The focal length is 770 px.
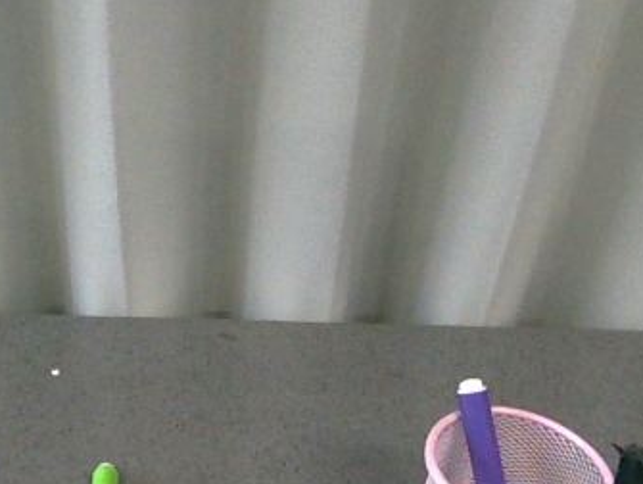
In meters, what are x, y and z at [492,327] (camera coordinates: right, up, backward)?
(0.148, -0.076, -0.692)

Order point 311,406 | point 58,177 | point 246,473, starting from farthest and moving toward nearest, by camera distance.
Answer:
point 58,177
point 311,406
point 246,473

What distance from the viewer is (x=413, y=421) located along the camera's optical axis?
555 mm

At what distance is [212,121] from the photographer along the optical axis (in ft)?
1.933

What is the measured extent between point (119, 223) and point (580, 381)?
38.4cm

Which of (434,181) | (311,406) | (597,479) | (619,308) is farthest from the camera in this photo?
(619,308)

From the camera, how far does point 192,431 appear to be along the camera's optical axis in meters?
0.515

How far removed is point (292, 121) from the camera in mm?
583

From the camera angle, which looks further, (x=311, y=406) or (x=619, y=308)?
(x=619, y=308)

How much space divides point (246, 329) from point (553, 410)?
248mm

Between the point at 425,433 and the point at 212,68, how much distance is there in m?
0.305

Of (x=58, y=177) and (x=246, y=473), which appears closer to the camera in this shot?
(x=246, y=473)

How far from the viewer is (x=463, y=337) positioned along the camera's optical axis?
669mm

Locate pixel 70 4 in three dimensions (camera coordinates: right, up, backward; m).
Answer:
(-0.173, 0.163, -0.523)

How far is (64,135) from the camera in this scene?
1.886ft

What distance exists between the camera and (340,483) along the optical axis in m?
0.489

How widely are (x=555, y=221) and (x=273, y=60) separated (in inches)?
11.47

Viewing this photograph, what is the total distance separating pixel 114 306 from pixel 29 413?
0.142 metres

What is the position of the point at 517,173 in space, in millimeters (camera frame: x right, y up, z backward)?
(147, 50, -613)

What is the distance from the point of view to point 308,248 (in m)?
0.633

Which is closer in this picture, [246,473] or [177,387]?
[246,473]

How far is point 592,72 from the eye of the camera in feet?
2.042

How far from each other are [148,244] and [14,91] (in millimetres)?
155
